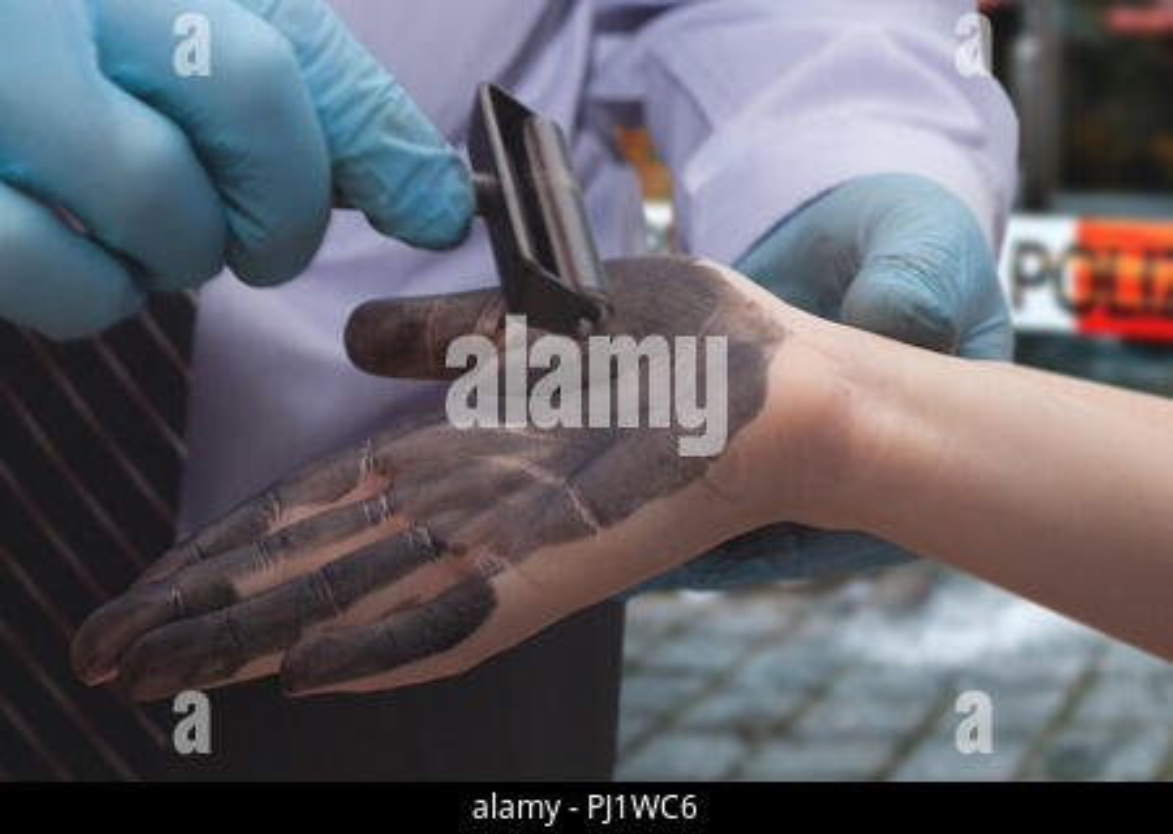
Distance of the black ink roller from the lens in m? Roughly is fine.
The black ink roller lies at roughly 0.56 m from the camera.
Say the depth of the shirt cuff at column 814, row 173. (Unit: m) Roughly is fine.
The estimated depth of the shirt cuff at column 814, row 173 from the camera is 0.64 m.
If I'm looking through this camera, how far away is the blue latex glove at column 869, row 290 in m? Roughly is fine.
In camera coordinates, the blue latex glove at column 869, row 290 has a depth of 0.58 m.
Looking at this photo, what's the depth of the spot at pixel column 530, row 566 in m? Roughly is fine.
The depth of the spot at pixel column 530, row 566 is 0.56 m.
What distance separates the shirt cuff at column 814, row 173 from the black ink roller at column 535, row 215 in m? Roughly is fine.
The straight-line distance between the shirt cuff at column 814, row 173 and the black ink roller at column 535, row 215 is 0.12 m.
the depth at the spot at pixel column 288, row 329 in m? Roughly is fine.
The z-distance from the camera to the spot at pixel column 288, row 329 is 0.61 m.
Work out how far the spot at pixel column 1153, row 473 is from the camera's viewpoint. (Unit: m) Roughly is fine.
Looking through the camera, the spot at pixel column 1153, row 473 is about 0.57 m away.
